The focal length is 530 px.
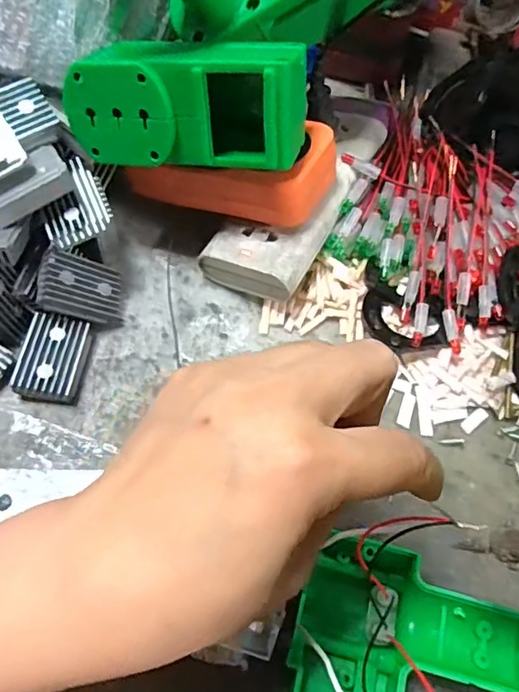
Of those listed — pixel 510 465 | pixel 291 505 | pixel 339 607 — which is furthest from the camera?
pixel 510 465

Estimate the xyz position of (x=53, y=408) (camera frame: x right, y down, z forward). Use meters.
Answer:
(-0.114, 0.035, 0.293)

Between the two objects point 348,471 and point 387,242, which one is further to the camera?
point 387,242

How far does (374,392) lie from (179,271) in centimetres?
20.1

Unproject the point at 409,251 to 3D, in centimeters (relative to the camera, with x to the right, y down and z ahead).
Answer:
(9.4, -6.0, 33.3)

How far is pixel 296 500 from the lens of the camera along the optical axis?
13.6 centimetres

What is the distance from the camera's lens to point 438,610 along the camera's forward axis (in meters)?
0.241

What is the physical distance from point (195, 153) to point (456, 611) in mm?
250

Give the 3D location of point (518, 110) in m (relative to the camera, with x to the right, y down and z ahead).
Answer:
(0.179, -0.163, 0.365)

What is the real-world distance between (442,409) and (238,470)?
0.198m

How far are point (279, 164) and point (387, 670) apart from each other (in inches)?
9.52

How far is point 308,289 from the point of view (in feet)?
1.080

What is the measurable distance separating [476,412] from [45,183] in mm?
265

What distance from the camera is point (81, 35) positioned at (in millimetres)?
274

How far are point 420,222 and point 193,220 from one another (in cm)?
14.3

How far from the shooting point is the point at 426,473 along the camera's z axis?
0.533 feet

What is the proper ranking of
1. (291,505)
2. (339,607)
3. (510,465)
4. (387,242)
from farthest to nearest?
1. (387,242)
2. (510,465)
3. (339,607)
4. (291,505)

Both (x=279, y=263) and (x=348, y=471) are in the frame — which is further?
(x=279, y=263)

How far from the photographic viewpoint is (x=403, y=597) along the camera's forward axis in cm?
24.8

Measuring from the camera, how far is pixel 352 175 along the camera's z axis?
33.7 centimetres

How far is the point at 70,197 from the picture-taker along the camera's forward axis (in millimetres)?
281

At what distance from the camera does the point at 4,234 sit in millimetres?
268

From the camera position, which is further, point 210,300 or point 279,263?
point 210,300
